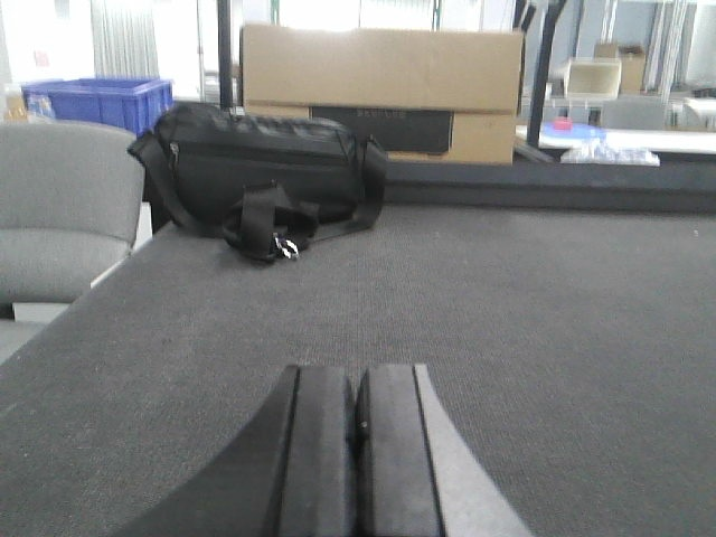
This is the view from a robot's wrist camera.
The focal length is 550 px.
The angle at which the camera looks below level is 21°.
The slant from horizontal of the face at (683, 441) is 0°.
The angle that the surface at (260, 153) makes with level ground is 71°.
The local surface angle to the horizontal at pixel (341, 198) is 90°.
